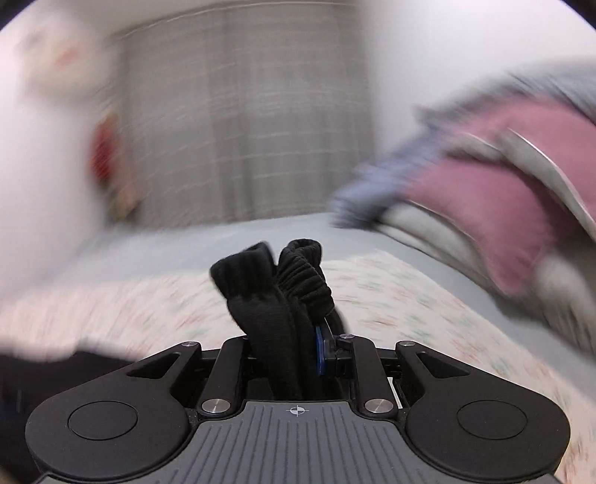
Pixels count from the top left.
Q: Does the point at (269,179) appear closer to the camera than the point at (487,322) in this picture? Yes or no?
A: No.
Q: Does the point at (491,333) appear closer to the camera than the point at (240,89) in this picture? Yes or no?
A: Yes.
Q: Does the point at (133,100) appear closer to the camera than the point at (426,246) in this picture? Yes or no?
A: No.
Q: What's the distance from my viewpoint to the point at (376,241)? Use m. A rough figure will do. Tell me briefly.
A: That's 0.78 m.
